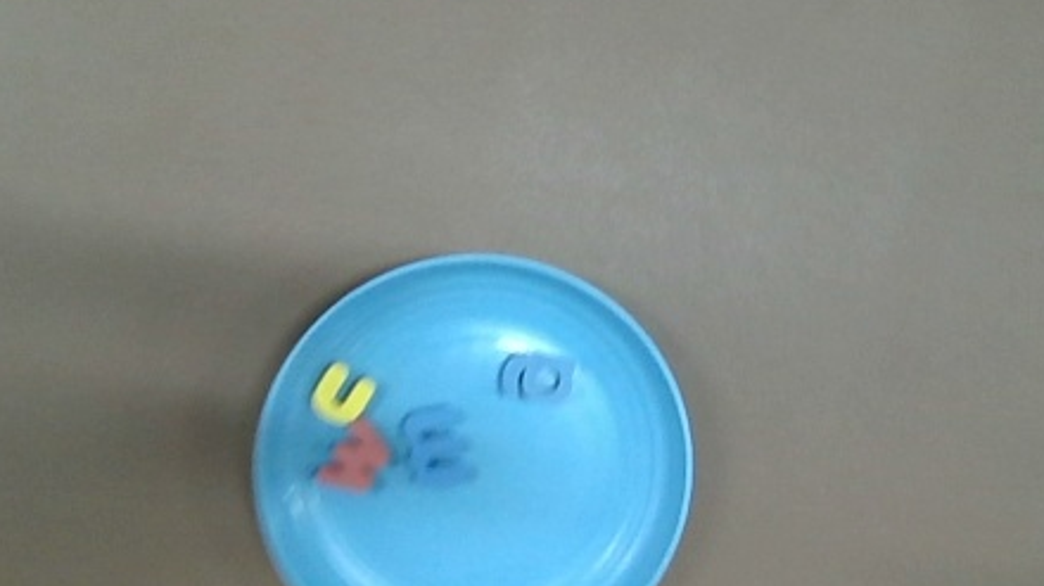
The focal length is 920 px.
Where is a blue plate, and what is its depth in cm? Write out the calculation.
Position in the image: (470, 487)
Edges: (255, 468), (691, 468)
Size in pixels = 691 - 255 = 436 px
Real size ≈ 19.7 cm
Distance from the camera = focal length × real size / size in pixels = 920 × 19.7 / 436 = 41.6 cm
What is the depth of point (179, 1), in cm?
40.6
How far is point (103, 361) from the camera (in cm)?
42.2
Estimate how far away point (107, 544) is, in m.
0.432
